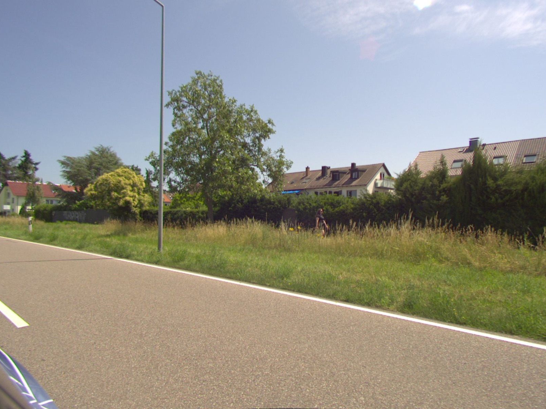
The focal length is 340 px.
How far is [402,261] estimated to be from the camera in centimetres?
887

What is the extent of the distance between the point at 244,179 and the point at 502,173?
13.6 m

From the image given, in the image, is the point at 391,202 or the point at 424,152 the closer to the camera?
the point at 391,202

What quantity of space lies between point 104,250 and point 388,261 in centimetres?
1038

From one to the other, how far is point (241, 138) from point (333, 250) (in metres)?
15.3

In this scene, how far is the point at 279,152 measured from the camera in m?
24.3

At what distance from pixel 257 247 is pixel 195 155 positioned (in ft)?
54.9

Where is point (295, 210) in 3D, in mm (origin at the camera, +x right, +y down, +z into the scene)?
(1443, 367, 21785)

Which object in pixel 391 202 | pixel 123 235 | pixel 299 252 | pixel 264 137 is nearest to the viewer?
pixel 299 252

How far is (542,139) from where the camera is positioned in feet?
126

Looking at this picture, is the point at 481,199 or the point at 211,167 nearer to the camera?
the point at 481,199

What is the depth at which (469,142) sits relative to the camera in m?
43.6

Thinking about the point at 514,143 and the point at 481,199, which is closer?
the point at 481,199

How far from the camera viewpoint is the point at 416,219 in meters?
16.3

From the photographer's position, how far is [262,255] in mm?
10951

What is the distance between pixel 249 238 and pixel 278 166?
1069 centimetres

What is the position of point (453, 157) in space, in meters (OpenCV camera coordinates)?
(23.68, -5.99, 43.69)

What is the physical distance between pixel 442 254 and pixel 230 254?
6.27 metres

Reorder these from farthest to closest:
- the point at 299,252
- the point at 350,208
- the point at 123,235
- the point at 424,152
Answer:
the point at 424,152
the point at 123,235
the point at 350,208
the point at 299,252

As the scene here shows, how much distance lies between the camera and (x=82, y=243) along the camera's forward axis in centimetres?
1670

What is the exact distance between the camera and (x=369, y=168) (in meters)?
54.6

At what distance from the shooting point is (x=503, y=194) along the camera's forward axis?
45.3 ft

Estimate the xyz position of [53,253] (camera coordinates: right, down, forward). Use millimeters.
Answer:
(-7878, 1727, 12608)
